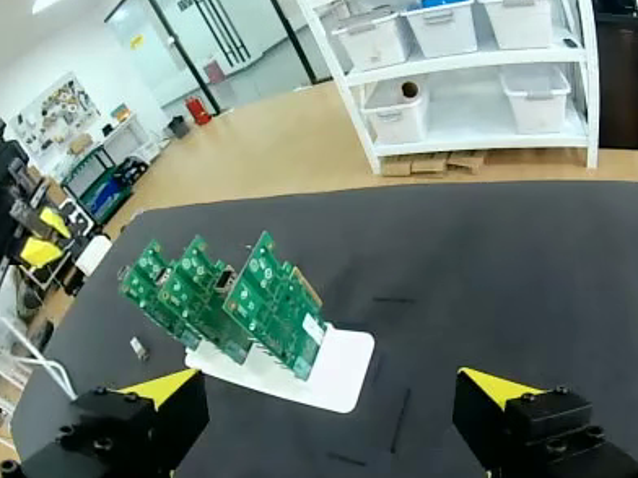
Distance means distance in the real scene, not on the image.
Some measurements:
**Question:** distance between the spot at pixel x=142, y=195 and the spot at pixel x=316, y=179?
**Answer:** 7.5 feet

**Question:** Is the distance from the camera to the spot at pixel x=568, y=124 smaller than the distance from the camera to the spot at pixel x=353, y=371? True or false?
**Answer:** false

**Question:** what is distance of the spot at pixel x=215, y=33 to the camera
**Answer:** 11.1 feet

